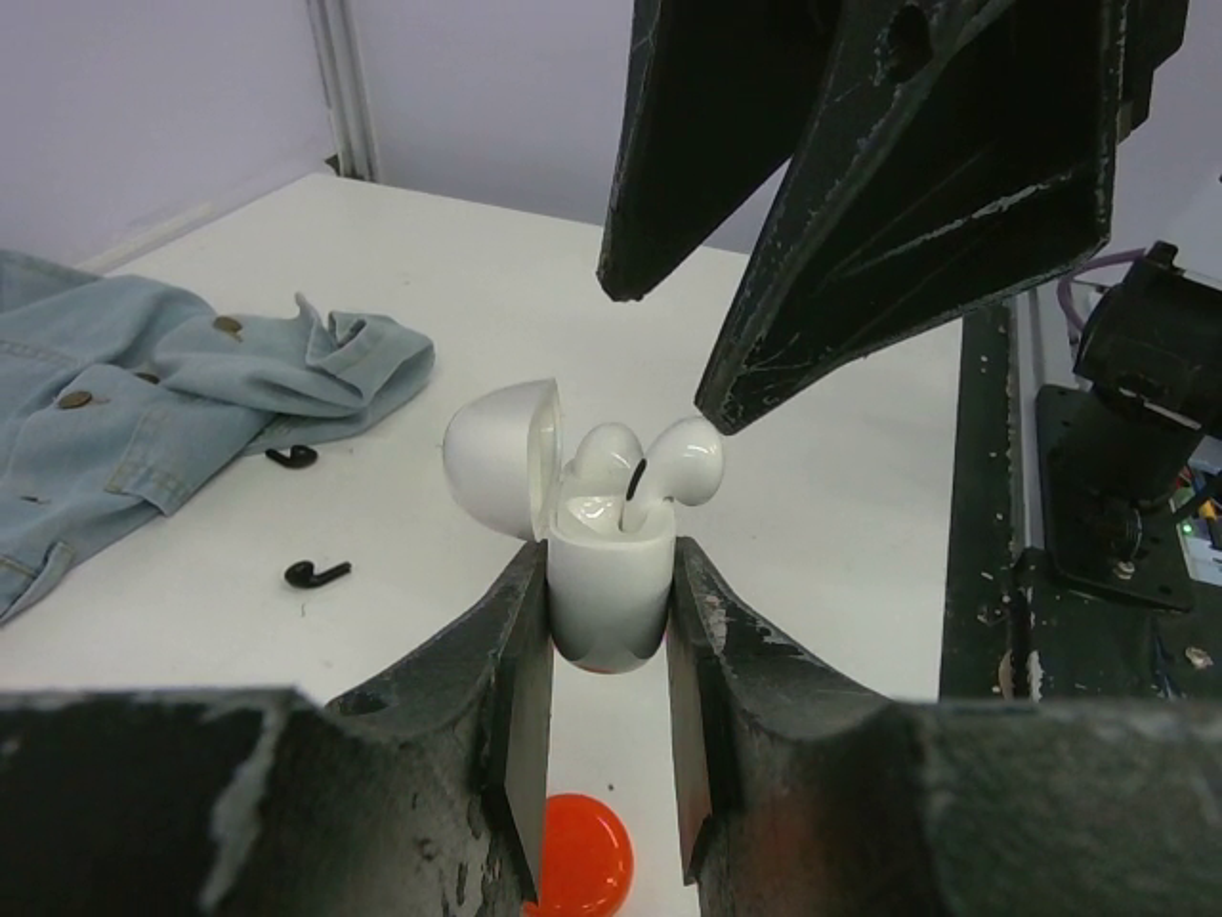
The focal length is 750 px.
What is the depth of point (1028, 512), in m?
0.44
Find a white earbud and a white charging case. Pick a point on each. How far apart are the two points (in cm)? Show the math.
White earbud: at (680, 469), depth ≈ 12.3 cm
White charging case: at (608, 574), depth ≈ 10.9 cm
Offset across the image ≈ 1.9 cm
Depth offset = 12.3 − 10.9 = 1.4 cm
Total distance = √(offset across the image² + depth offset²) = √(1.9² + 1.4²) = 2.4 cm
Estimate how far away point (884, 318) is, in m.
0.15
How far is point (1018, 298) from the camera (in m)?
0.66
